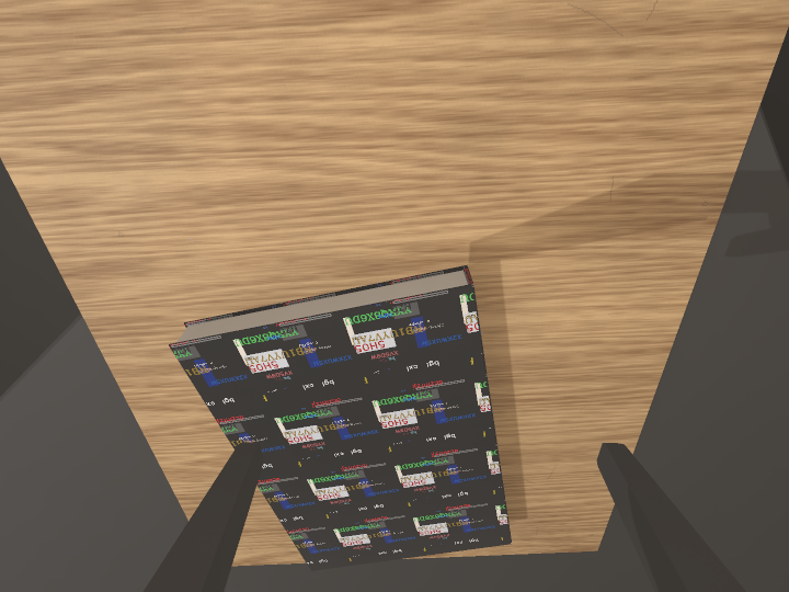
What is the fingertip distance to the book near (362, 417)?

About 11.6 centimeters

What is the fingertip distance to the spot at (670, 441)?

About 24.3 centimeters

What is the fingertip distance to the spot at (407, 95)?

About 13.8 centimeters

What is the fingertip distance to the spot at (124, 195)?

About 17.7 centimeters

